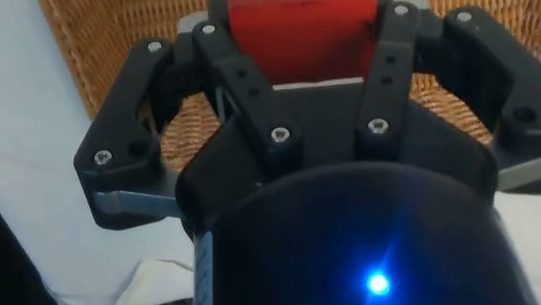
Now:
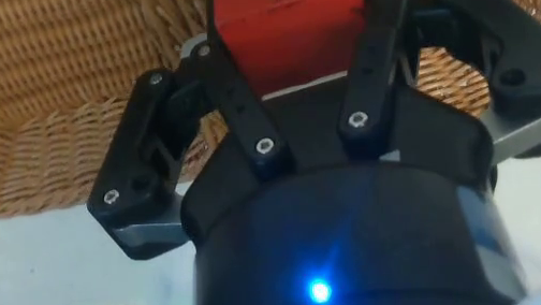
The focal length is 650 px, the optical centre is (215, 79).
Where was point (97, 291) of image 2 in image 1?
[157, 245]
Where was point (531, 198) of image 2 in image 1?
[506, 204]
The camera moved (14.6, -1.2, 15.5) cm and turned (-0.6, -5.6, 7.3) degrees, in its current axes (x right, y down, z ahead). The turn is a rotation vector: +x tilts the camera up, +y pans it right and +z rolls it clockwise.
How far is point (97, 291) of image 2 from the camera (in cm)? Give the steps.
Same point in image 1: (157, 245)
Lens distortion: small
Corrected for the turn = (157, 245) rotated by (0.6, 5.6, -7.3) degrees = (242, 239)
Shift in x = 242 - 97 = 145 px
Pixels from centre = 242 - 215 = 27 px
Depth = (focal length * move right - pixels from centre * move ahead) / shift = (650 * 14.6 - 27 * 15.5) / 145 = (9490 - 418.5) / 145 = 9071.5 / 145 = 62.6 cm
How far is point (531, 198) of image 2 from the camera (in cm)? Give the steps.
Same point in image 1: (506, 204)
Lens distortion: small
Corrected for the turn = (506, 204) rotated by (0.6, 5.6, -7.3) degrees = (599, 159)
Shift in x = 599 - 531 = 68 px
Pixels from centre = 599 - 215 = 384 px
Depth = (focal length * move right - pixels from centre * move ahead) / shift = (650 * 14.6 - 384 * 15.5) / 68 = (9490 - 5952) / 68 = 3538 / 68 = 52.0 cm
